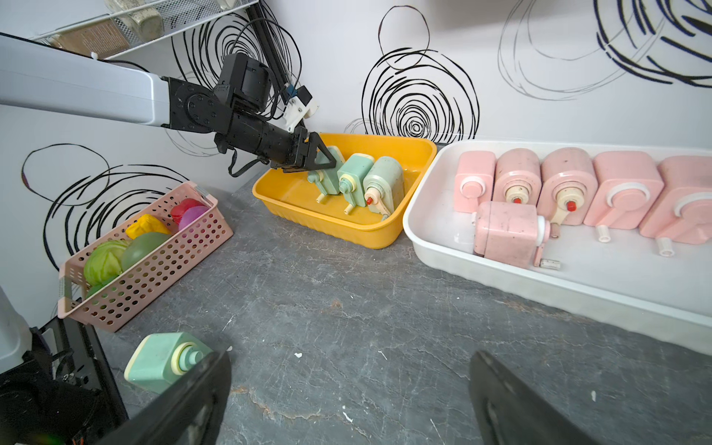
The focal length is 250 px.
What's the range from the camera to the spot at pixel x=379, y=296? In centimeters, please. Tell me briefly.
Looks like 37.1 centimetres.
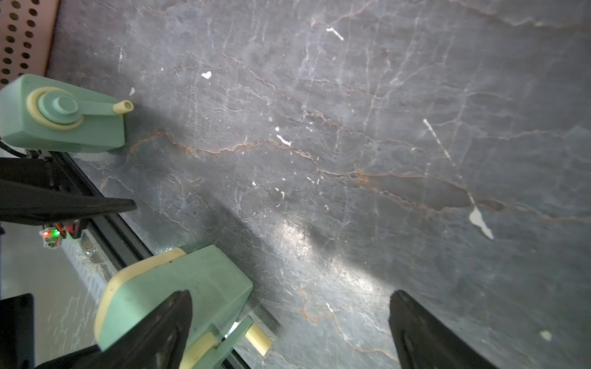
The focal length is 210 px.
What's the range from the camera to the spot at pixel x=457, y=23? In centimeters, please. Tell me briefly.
Looks like 11.0 centimetres.
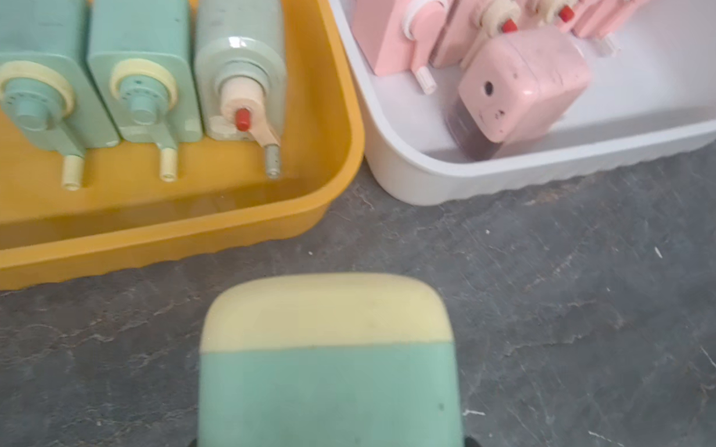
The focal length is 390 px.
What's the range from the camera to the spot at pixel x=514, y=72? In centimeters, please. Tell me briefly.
Looks like 26.1 centimetres.
